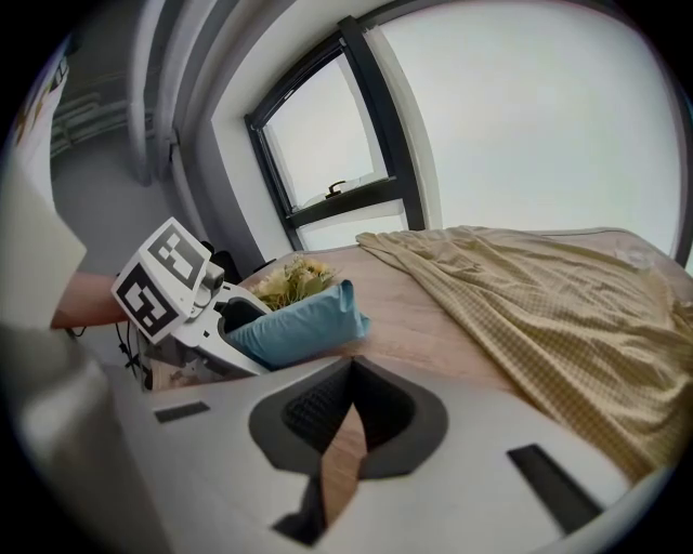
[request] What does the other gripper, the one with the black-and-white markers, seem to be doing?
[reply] handling the blue cushion-like object
[request] Camera distance of the spot seen at 295,324? I need it in millimetres. Answer in JSON.
[reply] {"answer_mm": 158}
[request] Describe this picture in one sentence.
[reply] A fisheye view over a gripper shows a wood-toned table by frosted windows, with a rumpled yellow checked cloth, pale yellow flowers, and a second marker-covered gripper at a blue pillow-like object.
[request] is point 375,243 behind point 364,327 depth-wise
Answer in JSON.
[reply] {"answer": true}
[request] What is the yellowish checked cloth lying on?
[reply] a wooden-looking tabletop
[request] Report the depth difference of point 306,242 with respect to point 371,165. I need it in millimetres. Answer in JSON.
[reply] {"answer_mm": 534}
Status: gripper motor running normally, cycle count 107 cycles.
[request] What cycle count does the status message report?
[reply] 107 cycles
[request] I want to know how far point 467,304 is from the camera. I need it in millimetres. Answer in JSON.
[reply] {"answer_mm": 172}
